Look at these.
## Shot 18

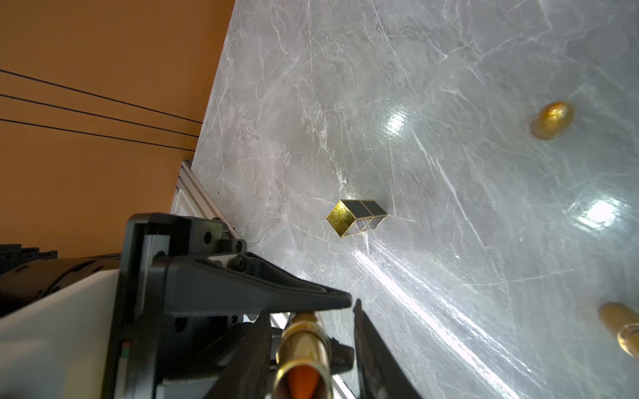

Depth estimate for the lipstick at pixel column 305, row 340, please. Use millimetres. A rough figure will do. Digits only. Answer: 83
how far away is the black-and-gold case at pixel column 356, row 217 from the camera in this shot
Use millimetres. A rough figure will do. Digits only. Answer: 191
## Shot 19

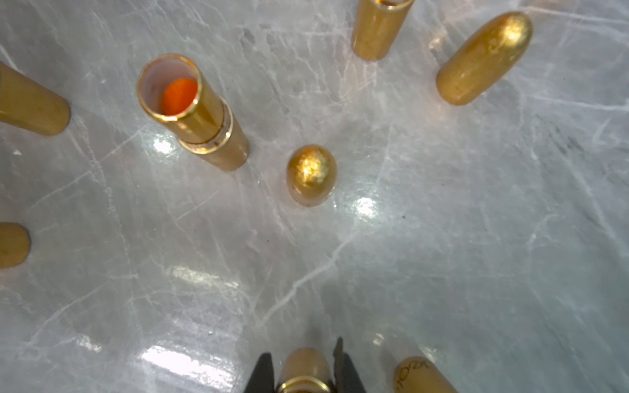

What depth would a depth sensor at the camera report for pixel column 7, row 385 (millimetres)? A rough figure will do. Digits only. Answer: 120
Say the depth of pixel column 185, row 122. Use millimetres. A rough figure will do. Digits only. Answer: 76
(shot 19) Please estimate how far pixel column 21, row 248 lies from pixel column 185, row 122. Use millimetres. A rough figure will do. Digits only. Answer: 107
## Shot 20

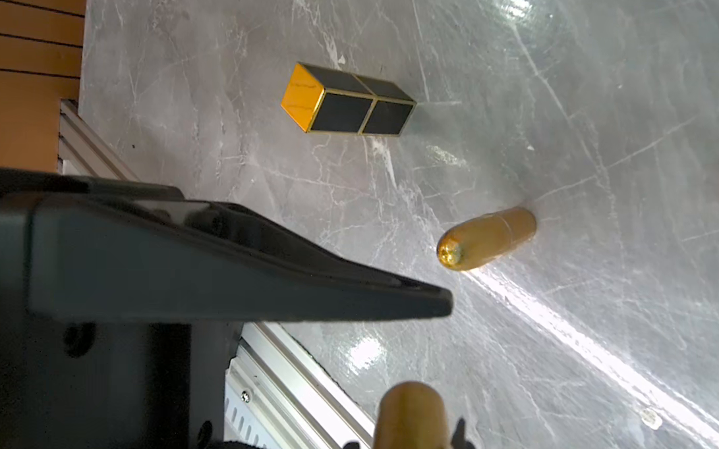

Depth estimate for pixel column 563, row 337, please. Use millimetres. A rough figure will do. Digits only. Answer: 213
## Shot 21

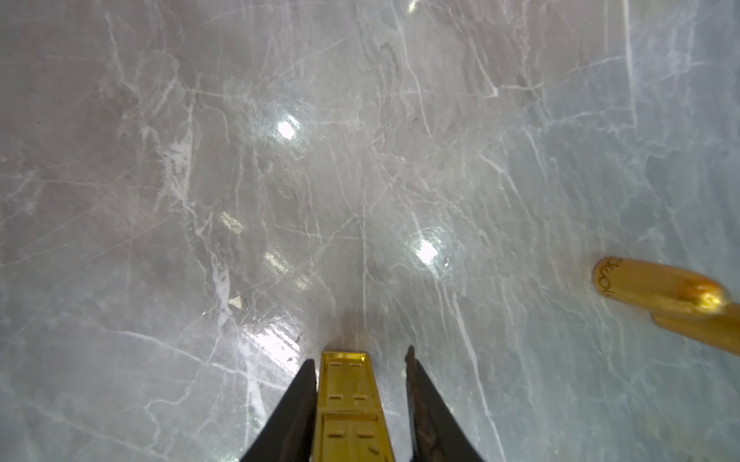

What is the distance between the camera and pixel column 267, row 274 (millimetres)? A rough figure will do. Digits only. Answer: 123
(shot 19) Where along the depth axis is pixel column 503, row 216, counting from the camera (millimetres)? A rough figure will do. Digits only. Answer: 133
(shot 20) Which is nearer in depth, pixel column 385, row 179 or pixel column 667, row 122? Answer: pixel column 667, row 122
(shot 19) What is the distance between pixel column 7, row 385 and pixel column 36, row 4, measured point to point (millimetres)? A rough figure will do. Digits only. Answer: 156
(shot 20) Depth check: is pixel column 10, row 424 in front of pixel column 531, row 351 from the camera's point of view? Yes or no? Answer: yes
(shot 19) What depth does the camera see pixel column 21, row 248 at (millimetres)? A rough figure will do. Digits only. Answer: 121
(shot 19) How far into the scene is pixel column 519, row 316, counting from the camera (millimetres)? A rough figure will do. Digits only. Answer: 129
